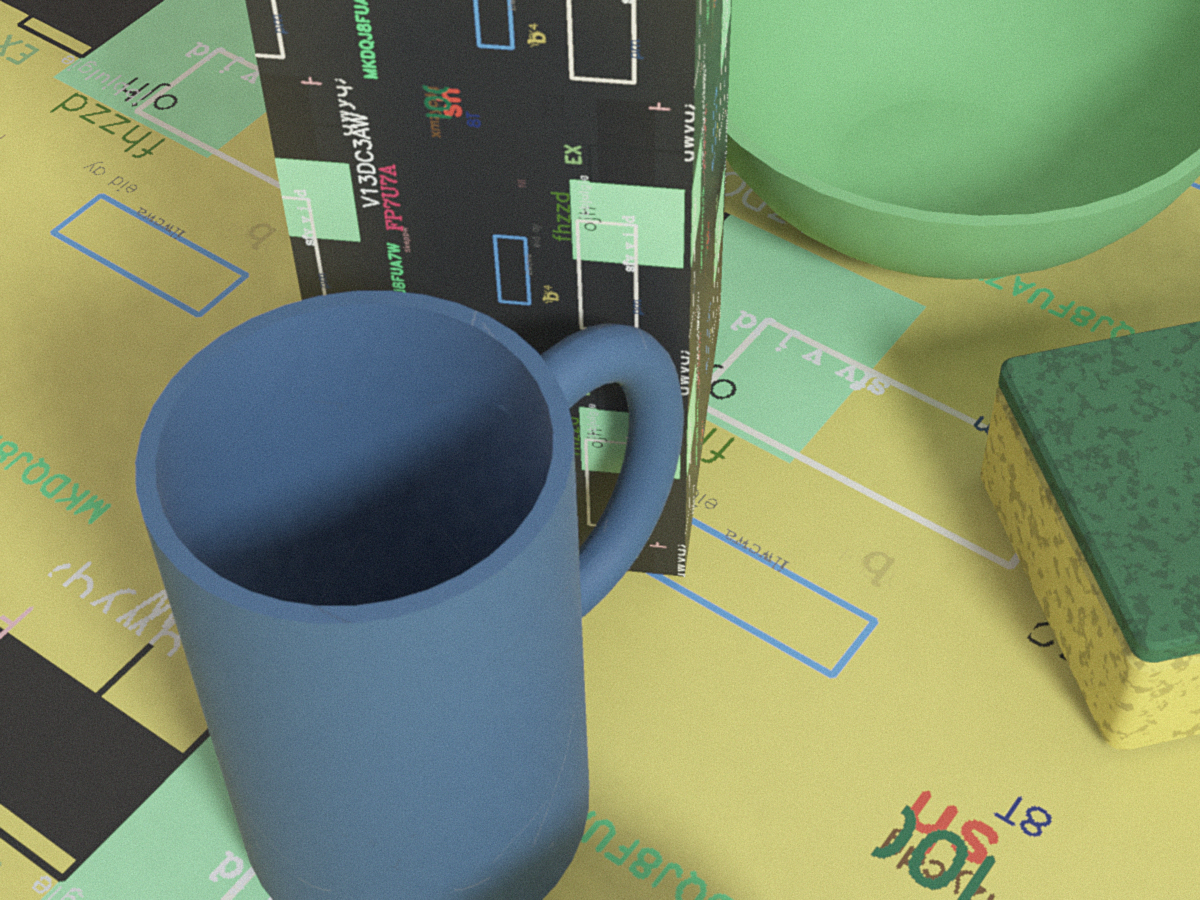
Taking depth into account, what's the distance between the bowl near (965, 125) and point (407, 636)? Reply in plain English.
10.3 inches or so.
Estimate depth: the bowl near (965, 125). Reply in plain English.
Around 19.3 inches.
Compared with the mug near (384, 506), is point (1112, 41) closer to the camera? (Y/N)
N
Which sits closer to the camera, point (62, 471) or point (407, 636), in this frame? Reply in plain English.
I'd say point (407, 636).
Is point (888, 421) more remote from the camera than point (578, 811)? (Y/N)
Y
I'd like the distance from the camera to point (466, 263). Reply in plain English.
Roughly 13.7 inches from the viewpoint.
